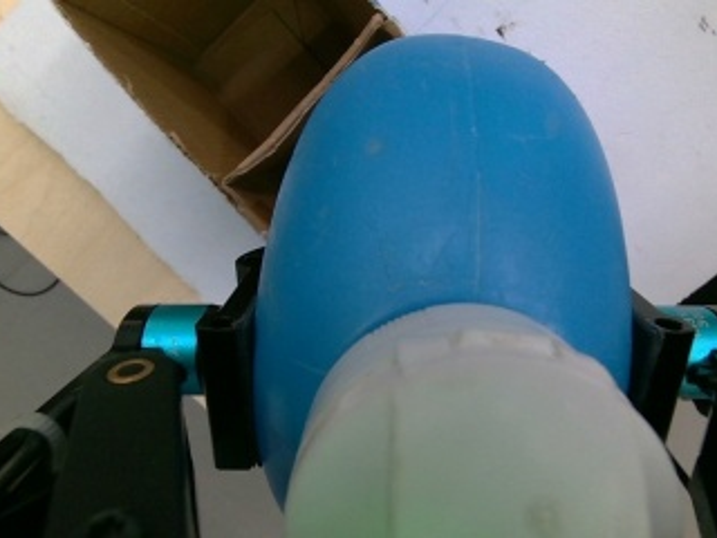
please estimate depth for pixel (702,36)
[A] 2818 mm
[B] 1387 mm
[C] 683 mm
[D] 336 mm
[D]
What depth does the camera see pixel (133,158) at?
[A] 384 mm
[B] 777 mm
[A]
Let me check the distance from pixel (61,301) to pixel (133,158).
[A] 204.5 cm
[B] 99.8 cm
[B]
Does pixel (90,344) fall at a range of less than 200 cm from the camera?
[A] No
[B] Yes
[B]
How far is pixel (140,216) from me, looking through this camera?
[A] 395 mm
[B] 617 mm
[A]
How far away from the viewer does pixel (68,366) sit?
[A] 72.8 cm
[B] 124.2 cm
[B]
